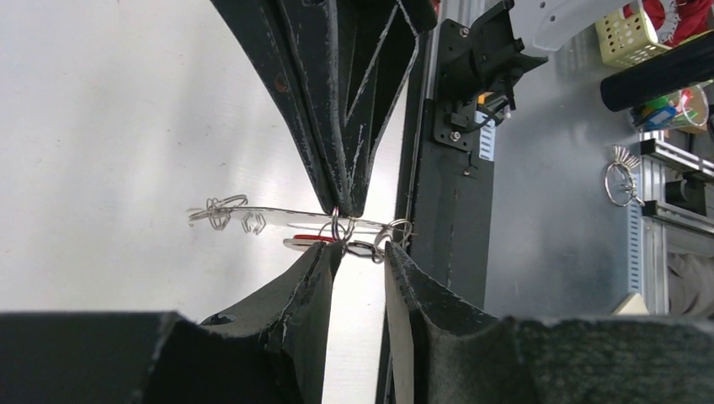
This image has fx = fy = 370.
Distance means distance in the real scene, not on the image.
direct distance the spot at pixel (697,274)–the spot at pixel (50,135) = 111 cm
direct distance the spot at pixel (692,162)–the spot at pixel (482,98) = 54 cm
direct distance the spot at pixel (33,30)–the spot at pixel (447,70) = 47 cm
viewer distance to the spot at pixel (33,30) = 34 cm
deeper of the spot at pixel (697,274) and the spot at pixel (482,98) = the spot at pixel (697,274)
